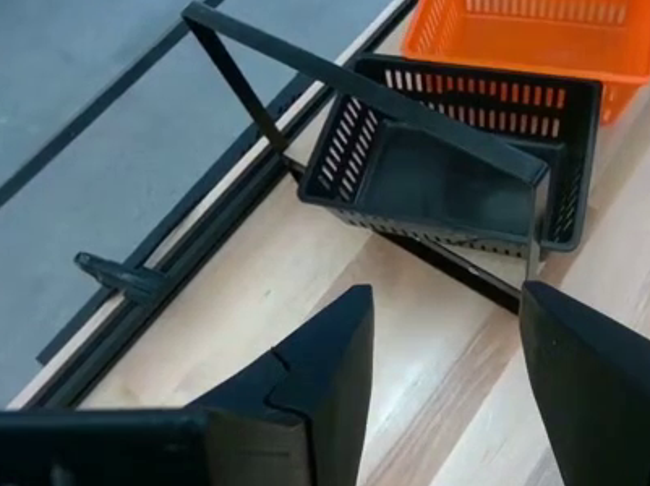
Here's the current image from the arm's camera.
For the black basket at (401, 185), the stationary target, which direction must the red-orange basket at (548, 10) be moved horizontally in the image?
left
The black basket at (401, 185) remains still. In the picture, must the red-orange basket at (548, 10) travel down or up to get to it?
down
